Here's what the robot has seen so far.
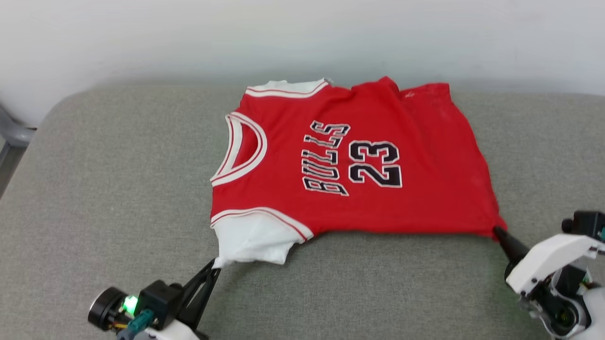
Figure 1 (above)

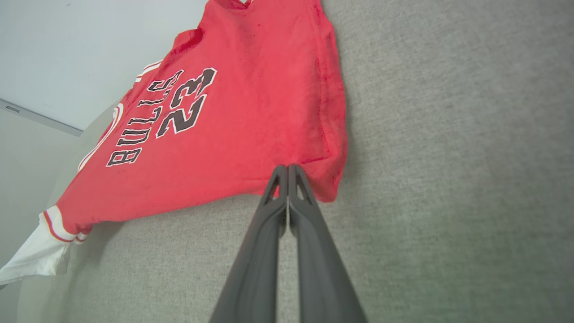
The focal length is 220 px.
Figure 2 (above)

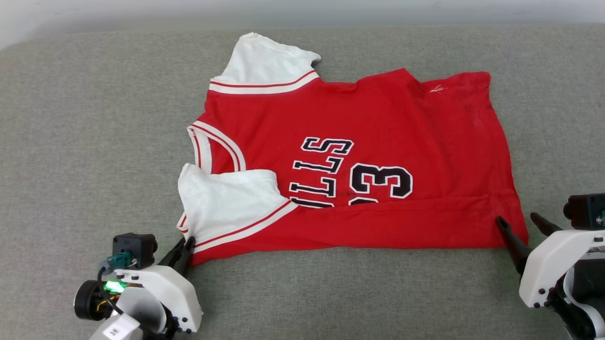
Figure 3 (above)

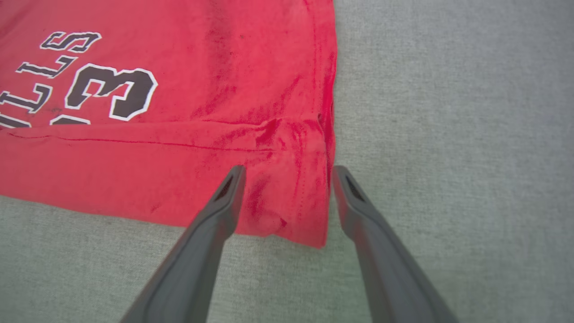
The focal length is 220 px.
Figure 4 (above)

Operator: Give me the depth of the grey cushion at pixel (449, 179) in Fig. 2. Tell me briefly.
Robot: Roughly 10.6cm.
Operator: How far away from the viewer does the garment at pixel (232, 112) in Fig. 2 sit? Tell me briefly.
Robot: Maybe 19.6cm.
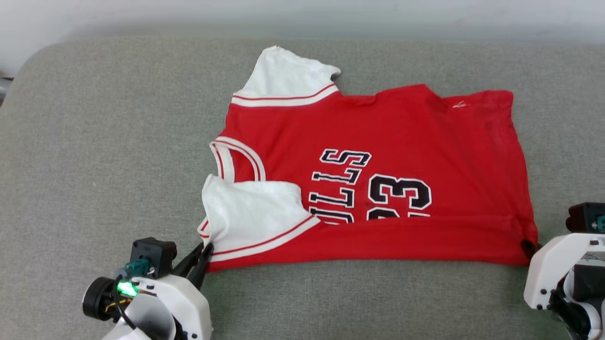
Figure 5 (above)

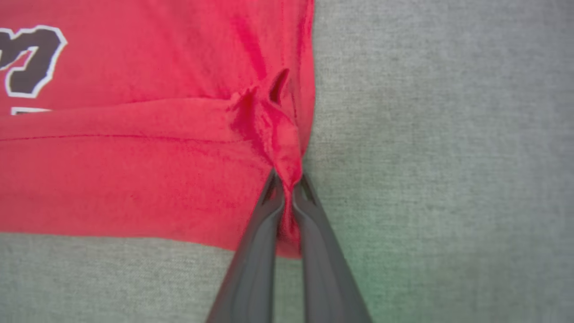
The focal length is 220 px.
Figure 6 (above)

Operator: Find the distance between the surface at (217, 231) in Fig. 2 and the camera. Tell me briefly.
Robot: The surface at (217, 231) in Fig. 2 sits about 16.6cm away.
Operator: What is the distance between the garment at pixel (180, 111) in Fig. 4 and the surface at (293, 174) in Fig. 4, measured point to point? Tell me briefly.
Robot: Straight line: 9.4cm.
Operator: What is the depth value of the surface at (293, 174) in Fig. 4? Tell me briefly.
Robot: 13.6cm from the camera.
